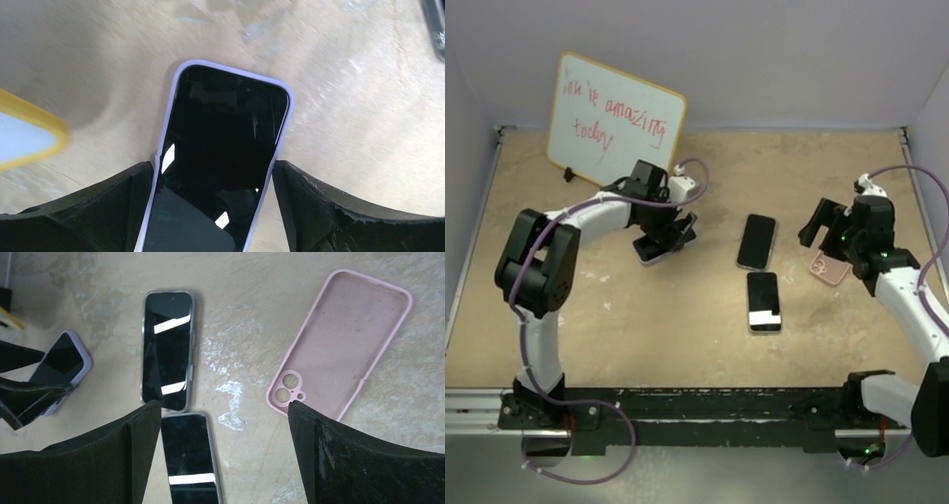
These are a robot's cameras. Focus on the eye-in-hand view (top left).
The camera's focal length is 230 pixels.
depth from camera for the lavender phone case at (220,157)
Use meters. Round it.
0.15 m
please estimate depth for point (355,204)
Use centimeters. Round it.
8 cm
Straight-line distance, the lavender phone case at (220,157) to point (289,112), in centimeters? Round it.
6 cm
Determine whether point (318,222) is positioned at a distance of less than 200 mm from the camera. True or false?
true
